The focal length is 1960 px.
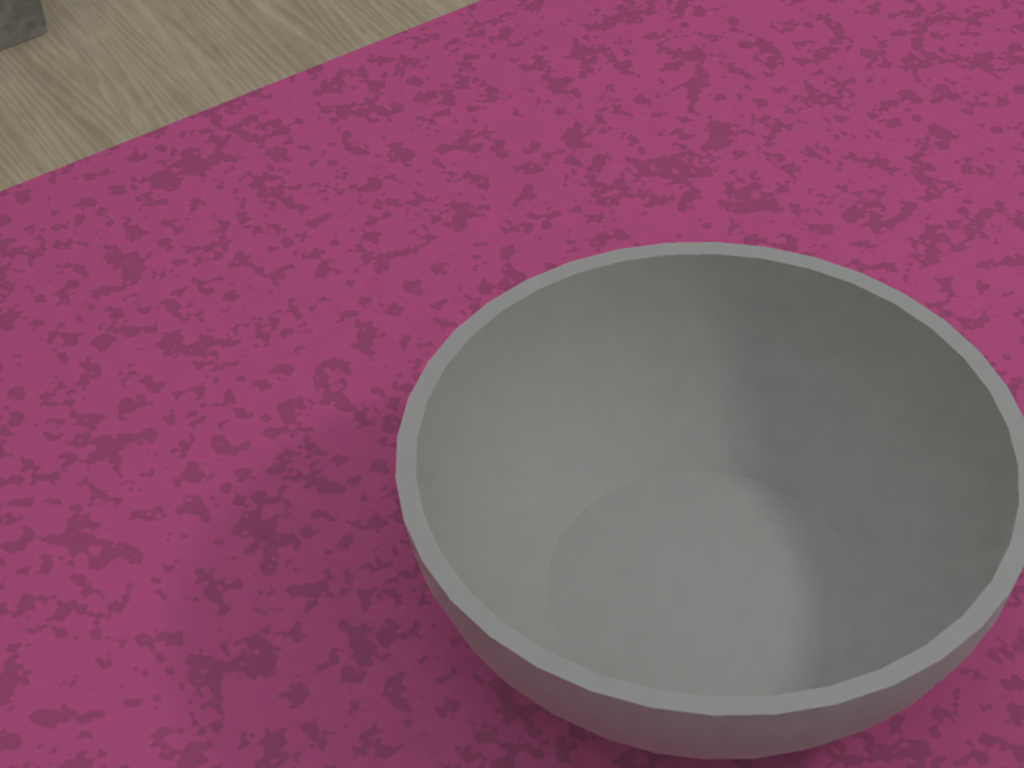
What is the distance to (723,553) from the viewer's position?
0.317m

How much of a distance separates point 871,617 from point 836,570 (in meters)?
0.011

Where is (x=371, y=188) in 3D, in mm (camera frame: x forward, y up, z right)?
(391, 39, -28)

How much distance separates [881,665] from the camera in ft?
0.966

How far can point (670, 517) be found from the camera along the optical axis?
12.72 inches

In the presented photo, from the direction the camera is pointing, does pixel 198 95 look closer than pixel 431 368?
No

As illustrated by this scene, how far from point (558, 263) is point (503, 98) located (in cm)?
5.3

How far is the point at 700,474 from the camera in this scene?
1.082 ft

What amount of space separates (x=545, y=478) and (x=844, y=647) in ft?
0.184

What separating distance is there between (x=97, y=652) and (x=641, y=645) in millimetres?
86

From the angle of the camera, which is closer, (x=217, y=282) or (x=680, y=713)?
(x=680, y=713)

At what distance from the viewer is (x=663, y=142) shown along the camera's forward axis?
0.400 m

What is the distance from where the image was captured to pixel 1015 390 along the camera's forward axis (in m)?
0.348

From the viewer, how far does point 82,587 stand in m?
0.320

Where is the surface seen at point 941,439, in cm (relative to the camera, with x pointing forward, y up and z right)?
(31.1, -0.9, 6.8)

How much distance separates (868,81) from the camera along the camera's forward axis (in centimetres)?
41.3

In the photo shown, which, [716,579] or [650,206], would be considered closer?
[716,579]
